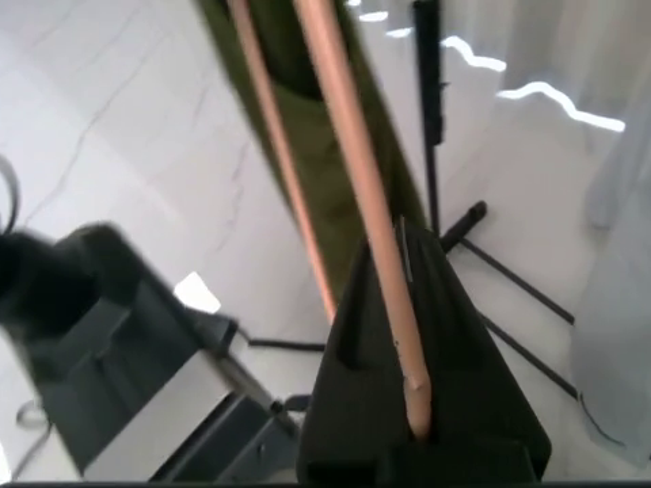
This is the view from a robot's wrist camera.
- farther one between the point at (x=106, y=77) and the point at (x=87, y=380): point at (x=106, y=77)
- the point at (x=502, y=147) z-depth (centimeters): 135
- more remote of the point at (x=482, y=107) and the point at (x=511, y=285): point at (x=482, y=107)
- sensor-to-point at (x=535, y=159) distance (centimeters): 130
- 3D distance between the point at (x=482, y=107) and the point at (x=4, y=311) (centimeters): 142
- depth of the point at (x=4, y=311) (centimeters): 38
